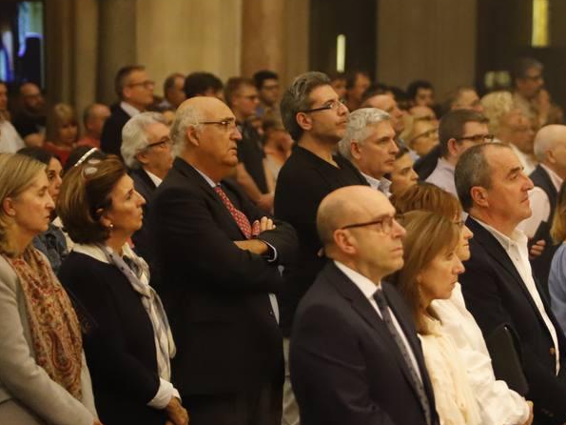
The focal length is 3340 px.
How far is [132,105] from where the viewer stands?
18792mm

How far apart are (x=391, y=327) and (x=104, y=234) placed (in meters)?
1.45

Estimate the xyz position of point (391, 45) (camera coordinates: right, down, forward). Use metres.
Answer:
(1.13, -1.75, 34.96)

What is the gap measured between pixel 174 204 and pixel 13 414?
160 cm

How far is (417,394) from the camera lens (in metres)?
8.07

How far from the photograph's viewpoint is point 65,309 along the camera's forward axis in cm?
880

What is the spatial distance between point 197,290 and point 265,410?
21.4 inches

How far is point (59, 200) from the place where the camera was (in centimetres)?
934

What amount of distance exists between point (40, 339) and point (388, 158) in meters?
2.98

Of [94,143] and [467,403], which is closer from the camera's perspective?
[467,403]

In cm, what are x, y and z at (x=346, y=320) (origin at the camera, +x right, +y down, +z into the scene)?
(15, 26, 790)

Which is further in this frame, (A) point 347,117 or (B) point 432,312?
(A) point 347,117

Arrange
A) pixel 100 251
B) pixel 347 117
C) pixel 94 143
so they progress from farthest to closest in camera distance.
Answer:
pixel 94 143
pixel 347 117
pixel 100 251

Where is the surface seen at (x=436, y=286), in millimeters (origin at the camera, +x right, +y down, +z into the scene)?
(394, 190, 8594)

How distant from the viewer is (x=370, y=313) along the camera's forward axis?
8.03 m

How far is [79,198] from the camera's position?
929 centimetres

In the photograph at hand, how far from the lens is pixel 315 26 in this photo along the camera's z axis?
38.1 m

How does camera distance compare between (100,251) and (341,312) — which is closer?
(341,312)

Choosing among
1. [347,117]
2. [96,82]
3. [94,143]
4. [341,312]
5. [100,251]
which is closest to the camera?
[341,312]

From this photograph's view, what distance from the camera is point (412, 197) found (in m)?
9.78

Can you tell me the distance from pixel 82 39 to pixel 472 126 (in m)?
14.2

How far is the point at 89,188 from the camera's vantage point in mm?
9287

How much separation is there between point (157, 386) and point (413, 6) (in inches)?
1006
